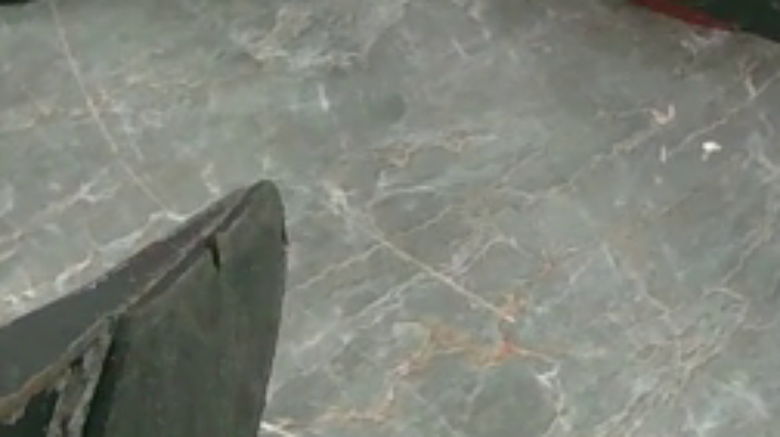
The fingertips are 28 cm off the table.
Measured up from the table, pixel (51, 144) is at 0 cm.
